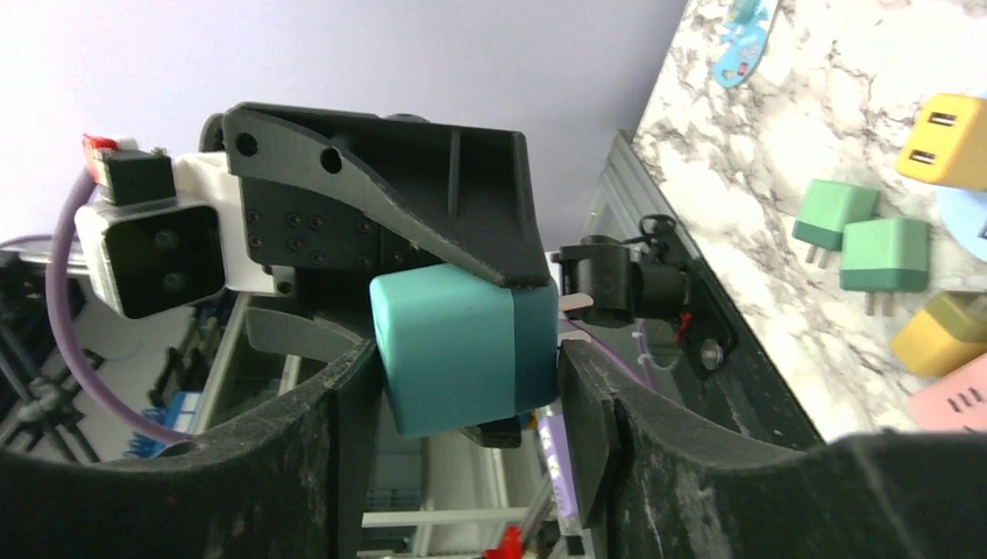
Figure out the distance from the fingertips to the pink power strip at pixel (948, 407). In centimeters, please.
28.1

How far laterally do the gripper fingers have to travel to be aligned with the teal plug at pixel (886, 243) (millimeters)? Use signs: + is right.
249

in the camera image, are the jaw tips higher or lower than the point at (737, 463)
Higher.

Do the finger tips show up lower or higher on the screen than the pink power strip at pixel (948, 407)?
Higher.

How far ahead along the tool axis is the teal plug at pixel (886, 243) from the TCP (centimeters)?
13.2

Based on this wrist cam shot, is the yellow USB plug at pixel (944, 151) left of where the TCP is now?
No.

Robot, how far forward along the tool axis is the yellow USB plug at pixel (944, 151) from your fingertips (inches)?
4.4

